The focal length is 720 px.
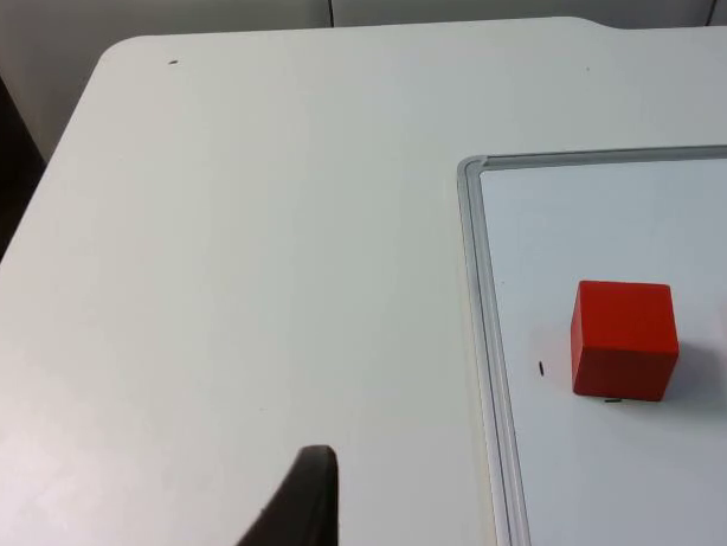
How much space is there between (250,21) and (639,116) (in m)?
0.426

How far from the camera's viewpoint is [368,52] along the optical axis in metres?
0.714

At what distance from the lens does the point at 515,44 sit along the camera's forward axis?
70.8 cm

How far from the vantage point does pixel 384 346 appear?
0.469 m

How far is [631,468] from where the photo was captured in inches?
15.67

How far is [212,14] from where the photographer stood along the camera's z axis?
80.0 cm

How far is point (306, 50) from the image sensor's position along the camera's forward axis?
0.726 meters

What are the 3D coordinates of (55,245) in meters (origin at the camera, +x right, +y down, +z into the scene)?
(-0.233, -0.020, 0.554)

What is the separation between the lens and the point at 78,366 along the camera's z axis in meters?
0.475

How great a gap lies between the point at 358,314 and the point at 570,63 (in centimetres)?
35.1

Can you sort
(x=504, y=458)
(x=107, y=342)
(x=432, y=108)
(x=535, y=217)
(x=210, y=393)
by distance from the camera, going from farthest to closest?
(x=432, y=108)
(x=535, y=217)
(x=107, y=342)
(x=210, y=393)
(x=504, y=458)

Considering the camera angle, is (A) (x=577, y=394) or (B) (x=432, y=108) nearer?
(A) (x=577, y=394)

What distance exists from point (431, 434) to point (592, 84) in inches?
15.16

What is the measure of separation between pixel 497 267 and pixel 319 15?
0.424 metres

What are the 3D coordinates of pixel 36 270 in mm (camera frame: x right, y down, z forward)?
(-240, -2, 538)

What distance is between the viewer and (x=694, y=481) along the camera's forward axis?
1.282 feet

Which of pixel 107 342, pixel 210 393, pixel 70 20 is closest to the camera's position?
pixel 210 393

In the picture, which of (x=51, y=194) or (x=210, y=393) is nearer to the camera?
(x=210, y=393)

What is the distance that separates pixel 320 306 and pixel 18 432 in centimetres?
20.1

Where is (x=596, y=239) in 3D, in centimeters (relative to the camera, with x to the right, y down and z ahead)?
(16.5, -2.3, 51.8)

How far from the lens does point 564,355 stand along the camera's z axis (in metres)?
0.451

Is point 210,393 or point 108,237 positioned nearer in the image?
point 210,393

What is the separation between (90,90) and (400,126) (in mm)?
302
